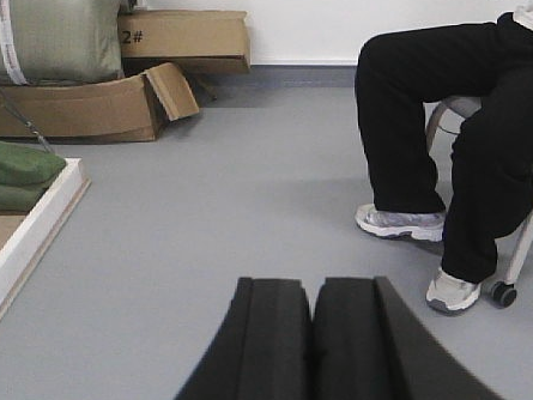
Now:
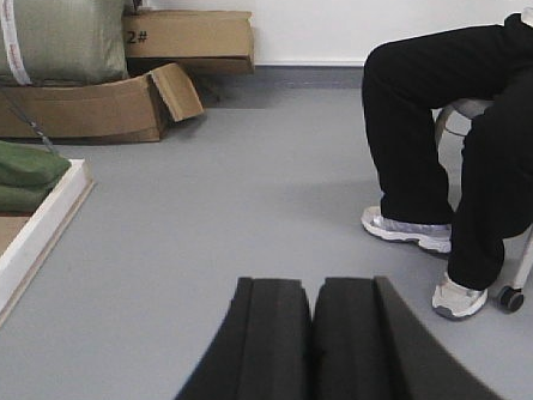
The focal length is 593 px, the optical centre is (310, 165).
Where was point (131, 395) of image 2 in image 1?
[128, 391]
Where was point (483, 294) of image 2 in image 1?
[476, 288]
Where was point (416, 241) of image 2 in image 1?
[409, 234]
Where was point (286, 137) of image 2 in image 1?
[282, 135]
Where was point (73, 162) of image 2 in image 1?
[69, 161]
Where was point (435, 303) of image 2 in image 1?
[429, 296]
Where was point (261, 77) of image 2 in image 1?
[257, 76]
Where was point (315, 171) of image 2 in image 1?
[310, 170]
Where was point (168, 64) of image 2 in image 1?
[163, 63]
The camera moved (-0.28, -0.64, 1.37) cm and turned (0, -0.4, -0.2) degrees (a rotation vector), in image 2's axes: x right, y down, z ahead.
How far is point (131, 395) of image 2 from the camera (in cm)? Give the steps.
Match in image 1: (128, 391)
Lens distortion: small
Corrected for the turn = (128, 391) rotated by (0, 0.4, 0.2) degrees = (132, 390)
Shift in y = 390 - 395 = -5 px, too small to triangulate
Depth by eye: about 119.7 cm
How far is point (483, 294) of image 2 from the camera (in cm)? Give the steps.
Match in image 1: (476, 288)
Lens distortion: small
Corrected for the turn = (476, 288) rotated by (0, 0.4, 0.2) degrees = (480, 289)
Shift in y = 289 - 294 = -5 px, too small to triangulate
Depth by eye: about 141.0 cm
